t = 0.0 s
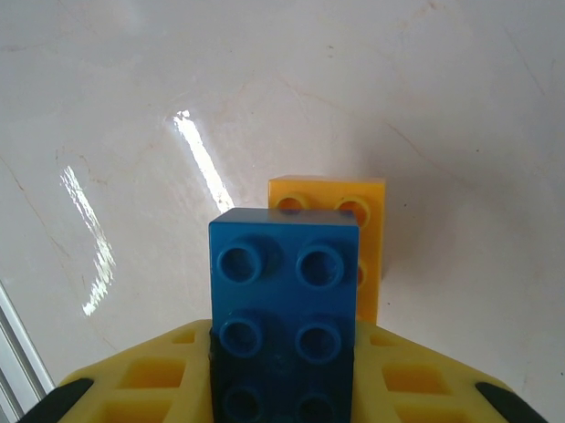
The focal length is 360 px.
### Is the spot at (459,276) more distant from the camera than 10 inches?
no

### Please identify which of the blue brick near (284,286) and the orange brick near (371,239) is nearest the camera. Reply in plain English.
In the comparison between the blue brick near (284,286) and the orange brick near (371,239), the closer to the camera is the blue brick.

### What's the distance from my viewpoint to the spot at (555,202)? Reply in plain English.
The range from the camera to the spot at (555,202) is 5.1 inches.

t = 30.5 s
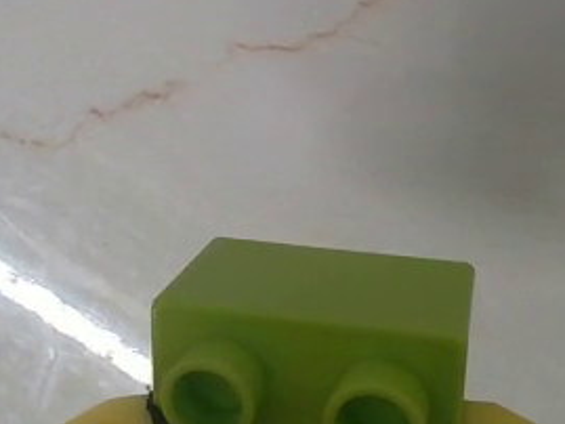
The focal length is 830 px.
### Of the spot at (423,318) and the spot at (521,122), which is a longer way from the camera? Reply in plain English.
In terms of distance to the camera, between the spot at (423,318) and the spot at (521,122) the larger belongs to the spot at (521,122).

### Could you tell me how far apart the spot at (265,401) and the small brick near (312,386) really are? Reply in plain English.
Taking depth into account, the spot at (265,401) and the small brick near (312,386) are 0.2 inches apart.

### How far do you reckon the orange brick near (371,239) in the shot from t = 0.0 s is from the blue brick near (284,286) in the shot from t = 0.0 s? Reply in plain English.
A straight line from the orange brick near (371,239) in the shot from t = 0.0 s to the blue brick near (284,286) in the shot from t = 0.0 s would be 1.5 inches long.

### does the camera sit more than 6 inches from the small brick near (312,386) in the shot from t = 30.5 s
no

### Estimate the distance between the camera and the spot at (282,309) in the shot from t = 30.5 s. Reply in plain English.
As far as I can tell, the spot at (282,309) in the shot from t = 30.5 s is 3.2 inches from the camera.

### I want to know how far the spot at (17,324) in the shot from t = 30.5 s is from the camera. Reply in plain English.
The spot at (17,324) in the shot from t = 30.5 s appears at a camera distance of 6.3 inches.

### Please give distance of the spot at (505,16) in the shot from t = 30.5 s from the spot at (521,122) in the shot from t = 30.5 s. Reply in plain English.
The estimated distance from the spot at (521,122) in the shot from t = 30.5 s to the spot at (505,16) in the shot from t = 30.5 s is 0.6 inches.

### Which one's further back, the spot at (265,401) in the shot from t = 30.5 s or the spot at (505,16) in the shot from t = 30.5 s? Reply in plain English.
As for the spot at (265,401) in the shot from t = 30.5 s and the spot at (505,16) in the shot from t = 30.5 s, the farther away is the spot at (505,16) in the shot from t = 30.5 s.

